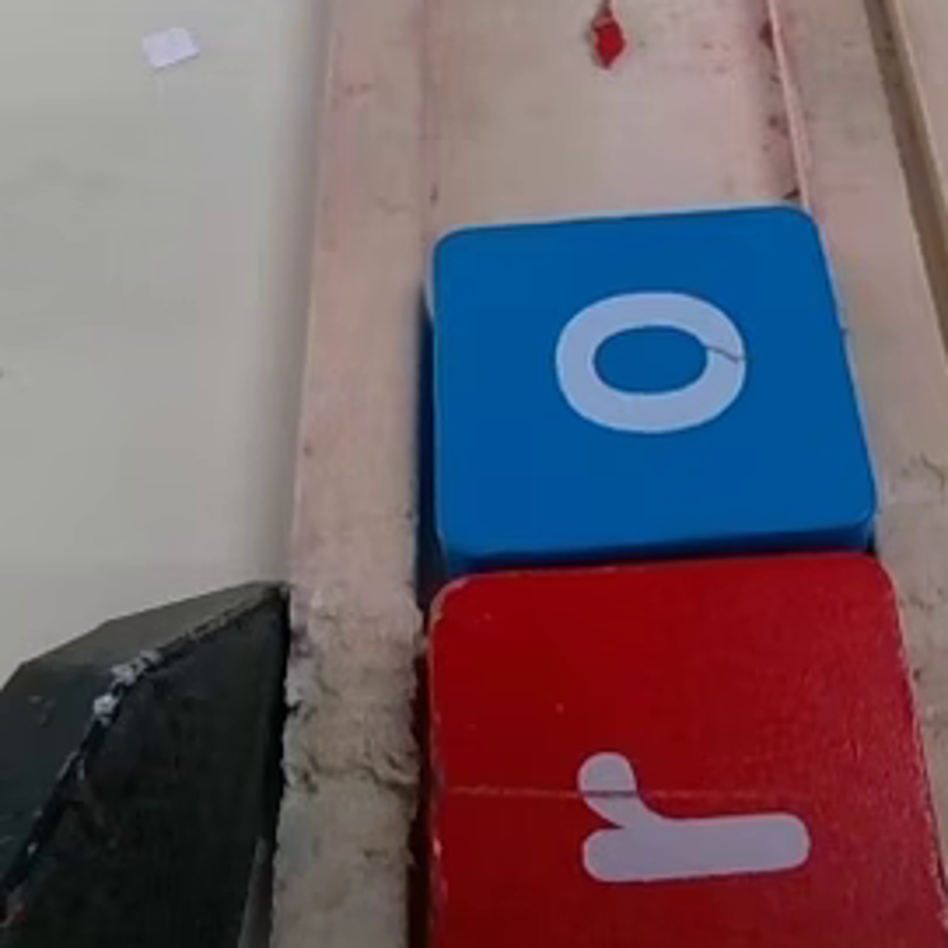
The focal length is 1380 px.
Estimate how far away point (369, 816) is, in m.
0.087
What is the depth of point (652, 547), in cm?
9.0
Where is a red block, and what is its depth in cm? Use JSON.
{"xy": [680, 813], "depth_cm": 8.2}
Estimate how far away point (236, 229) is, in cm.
11.9
